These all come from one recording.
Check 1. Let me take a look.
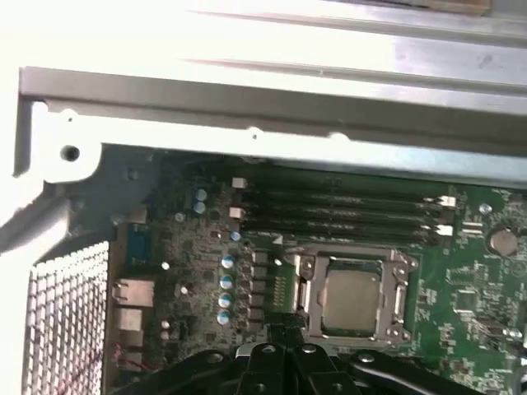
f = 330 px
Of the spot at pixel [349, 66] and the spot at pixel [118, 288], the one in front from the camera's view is the spot at pixel [118, 288].
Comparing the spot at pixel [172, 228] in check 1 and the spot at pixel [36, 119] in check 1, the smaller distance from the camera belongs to the spot at pixel [36, 119] in check 1.
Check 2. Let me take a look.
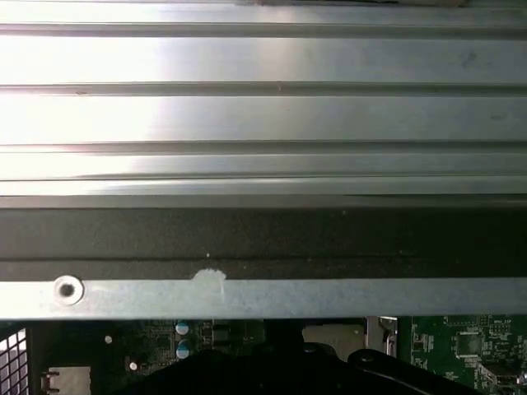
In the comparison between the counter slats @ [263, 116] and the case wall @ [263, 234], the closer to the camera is the case wall.
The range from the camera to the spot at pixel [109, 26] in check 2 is 220 millimetres.
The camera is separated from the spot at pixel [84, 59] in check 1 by 257 millimetres.
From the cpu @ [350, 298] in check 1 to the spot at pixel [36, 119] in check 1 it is 220 millimetres.
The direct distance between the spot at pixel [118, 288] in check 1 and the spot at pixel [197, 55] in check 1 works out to 187 millimetres.
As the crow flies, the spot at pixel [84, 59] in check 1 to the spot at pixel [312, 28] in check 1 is 186 millimetres.
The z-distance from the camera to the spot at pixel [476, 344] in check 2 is 216 millimetres.
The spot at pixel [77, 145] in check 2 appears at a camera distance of 228 millimetres.
